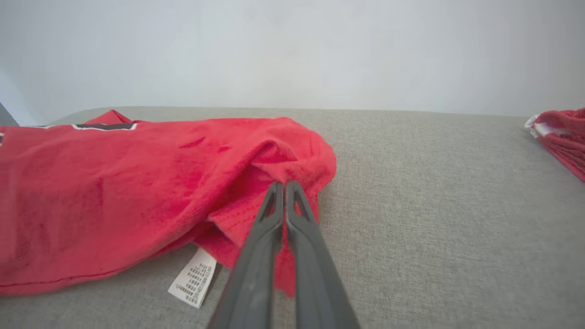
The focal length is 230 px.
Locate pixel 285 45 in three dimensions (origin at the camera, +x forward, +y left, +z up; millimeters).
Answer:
(468, 17, 286)

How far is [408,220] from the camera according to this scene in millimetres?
164

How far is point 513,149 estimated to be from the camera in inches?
8.79

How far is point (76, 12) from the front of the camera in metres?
0.531

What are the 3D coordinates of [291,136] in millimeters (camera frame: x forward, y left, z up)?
(155, 2, 31)

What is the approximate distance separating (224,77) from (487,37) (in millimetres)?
539

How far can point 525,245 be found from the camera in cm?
14.0

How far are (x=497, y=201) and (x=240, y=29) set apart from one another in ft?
1.742

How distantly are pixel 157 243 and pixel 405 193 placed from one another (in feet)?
0.599

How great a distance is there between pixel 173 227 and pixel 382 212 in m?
0.145

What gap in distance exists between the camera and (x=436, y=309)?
120 millimetres

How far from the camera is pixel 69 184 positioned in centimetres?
13.4

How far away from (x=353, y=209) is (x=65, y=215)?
19.5 centimetres

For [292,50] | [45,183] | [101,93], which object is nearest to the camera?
[45,183]

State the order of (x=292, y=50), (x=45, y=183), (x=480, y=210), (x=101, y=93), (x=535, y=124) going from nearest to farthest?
(x=45, y=183) → (x=480, y=210) → (x=535, y=124) → (x=292, y=50) → (x=101, y=93)

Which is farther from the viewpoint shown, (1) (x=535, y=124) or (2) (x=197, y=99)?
(2) (x=197, y=99)

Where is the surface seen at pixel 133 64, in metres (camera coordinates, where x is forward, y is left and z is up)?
(0.578, 0.427, 0.311)

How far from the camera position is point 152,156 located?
6.02 inches

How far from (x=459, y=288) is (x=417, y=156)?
13.3 cm

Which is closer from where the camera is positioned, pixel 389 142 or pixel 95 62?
pixel 389 142

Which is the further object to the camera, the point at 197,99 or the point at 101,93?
the point at 101,93

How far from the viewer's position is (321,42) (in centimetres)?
44.9

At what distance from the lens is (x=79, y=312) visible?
13.7 cm
